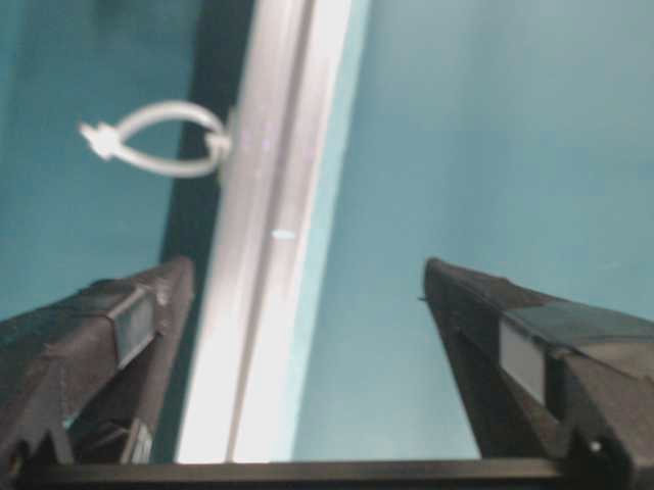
From the camera, how far is the spot at pixel (532, 189)? From the lens, the spot at pixel (532, 189) is about 281 millimetres away.
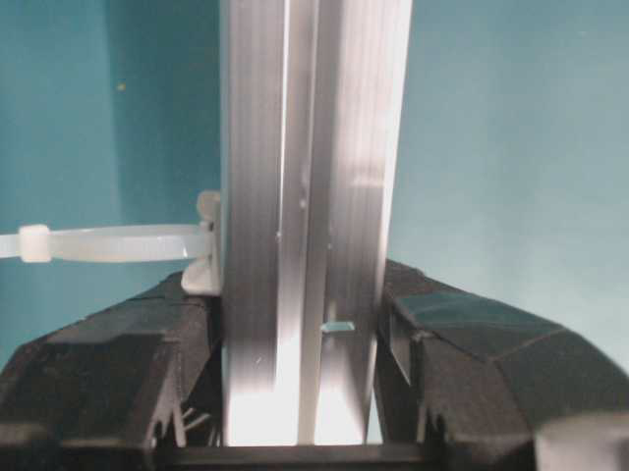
From the camera, how far is the spot at pixel (164, 117)? From the lens, the spot at pixel (164, 117) is about 252 millimetres away.
